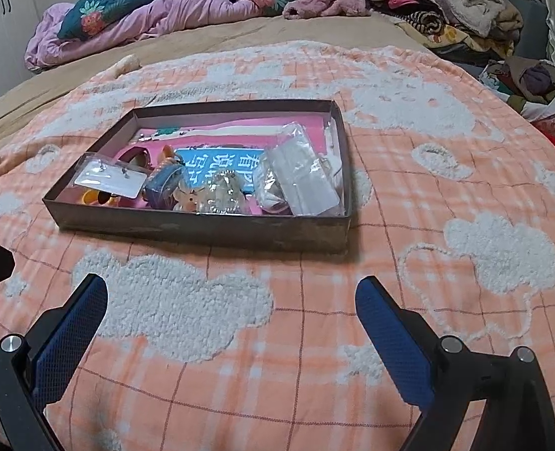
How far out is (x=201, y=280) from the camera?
242 millimetres

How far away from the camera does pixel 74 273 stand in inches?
9.48

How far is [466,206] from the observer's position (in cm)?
27.3

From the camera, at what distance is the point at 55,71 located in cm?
107.0

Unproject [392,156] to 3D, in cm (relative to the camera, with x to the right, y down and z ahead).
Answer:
(13.6, -7.7, 33.5)

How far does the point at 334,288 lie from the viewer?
23.0 centimetres

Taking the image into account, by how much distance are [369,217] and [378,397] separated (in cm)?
15.6

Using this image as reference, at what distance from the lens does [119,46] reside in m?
1.24

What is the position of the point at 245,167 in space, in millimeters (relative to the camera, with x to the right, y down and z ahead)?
(-35, -65, 336)

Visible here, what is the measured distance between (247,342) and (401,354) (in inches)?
5.58

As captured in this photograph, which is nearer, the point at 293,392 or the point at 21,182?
the point at 293,392

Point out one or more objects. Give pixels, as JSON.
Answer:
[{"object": "bed", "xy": [234, 30]}]

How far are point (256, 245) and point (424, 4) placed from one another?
5.489 feet

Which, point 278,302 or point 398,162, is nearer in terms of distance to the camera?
point 278,302

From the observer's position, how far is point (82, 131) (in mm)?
419

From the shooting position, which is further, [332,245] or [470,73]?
[470,73]

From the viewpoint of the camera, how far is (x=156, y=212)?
0.24m

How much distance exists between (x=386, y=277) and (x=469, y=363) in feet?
0.54
